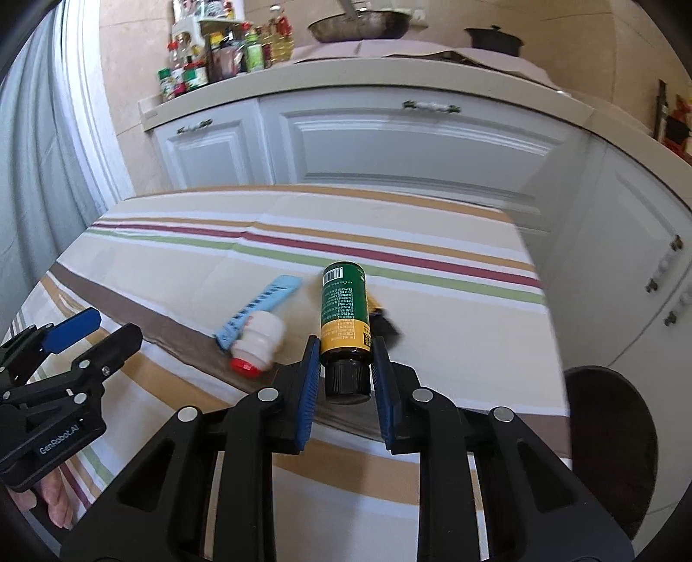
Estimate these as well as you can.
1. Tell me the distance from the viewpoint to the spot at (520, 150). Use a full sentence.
The range from the camera to the spot at (520, 150) is 46.3 centimetres.
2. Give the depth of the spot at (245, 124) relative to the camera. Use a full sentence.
Relative to the camera, the spot at (245, 124) sits at a depth of 54.1 centimetres.
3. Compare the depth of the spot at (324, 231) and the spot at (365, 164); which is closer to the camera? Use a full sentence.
Comparing the spot at (324, 231) and the spot at (365, 164), the smaller distance from the camera belongs to the spot at (324, 231).
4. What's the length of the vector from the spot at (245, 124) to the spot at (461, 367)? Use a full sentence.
A string stretched from the spot at (245, 124) to the spot at (461, 367) would measure 66.5 centimetres.
